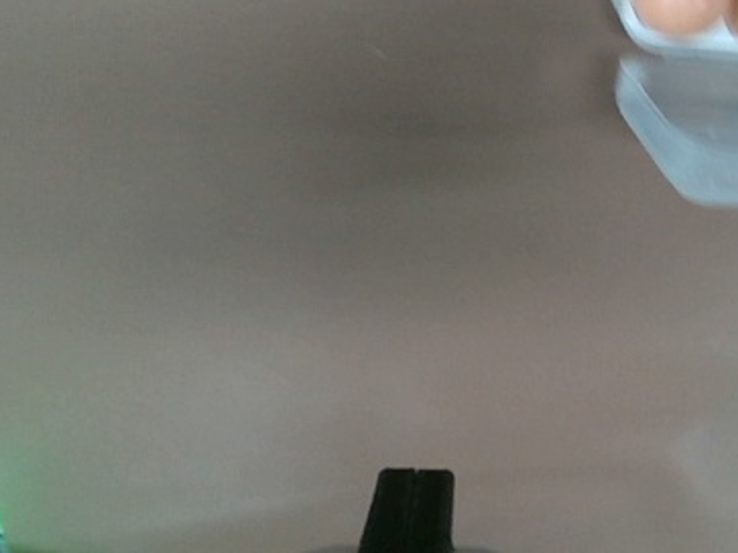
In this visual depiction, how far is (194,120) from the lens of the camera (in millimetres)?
414

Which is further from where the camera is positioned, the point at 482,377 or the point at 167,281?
the point at 482,377

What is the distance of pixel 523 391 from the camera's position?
1.795 feet

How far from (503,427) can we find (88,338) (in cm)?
28.3

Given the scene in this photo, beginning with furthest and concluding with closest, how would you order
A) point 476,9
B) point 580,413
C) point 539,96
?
point 580,413 → point 539,96 → point 476,9

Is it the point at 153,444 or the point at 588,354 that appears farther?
the point at 153,444

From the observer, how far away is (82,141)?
420mm

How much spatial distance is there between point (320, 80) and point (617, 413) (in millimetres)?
330

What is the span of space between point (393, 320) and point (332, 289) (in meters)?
0.045

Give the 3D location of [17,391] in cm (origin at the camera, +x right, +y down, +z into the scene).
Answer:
(-21.8, 7.1, 52.8)

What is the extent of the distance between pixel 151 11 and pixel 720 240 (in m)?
0.351

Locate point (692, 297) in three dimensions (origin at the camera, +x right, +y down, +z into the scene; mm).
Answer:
(212, 14, 499)

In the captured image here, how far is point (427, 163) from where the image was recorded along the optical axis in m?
0.432

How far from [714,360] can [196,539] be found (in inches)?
16.11

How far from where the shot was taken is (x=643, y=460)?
600 mm

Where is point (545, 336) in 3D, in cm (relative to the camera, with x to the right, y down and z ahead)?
(11.7, 3.9, 51.5)

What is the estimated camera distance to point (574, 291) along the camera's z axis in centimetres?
49.3

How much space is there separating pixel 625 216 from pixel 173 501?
1.253 feet

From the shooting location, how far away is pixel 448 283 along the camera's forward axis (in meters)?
0.485

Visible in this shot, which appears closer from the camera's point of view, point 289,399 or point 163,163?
point 163,163

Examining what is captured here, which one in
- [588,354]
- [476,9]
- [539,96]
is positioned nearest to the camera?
[476,9]

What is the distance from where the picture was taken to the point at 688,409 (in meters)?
0.567

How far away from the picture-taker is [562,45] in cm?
39.1
